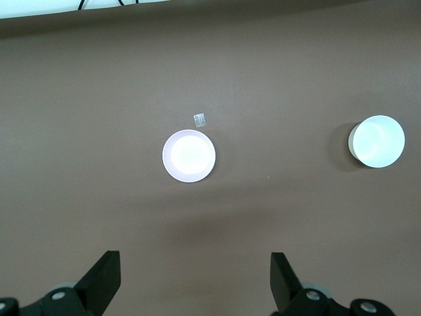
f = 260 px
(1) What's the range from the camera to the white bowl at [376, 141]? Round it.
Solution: 61 cm.
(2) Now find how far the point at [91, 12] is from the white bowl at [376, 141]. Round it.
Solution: 74 cm.
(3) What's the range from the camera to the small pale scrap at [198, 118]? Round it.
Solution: 61 cm.
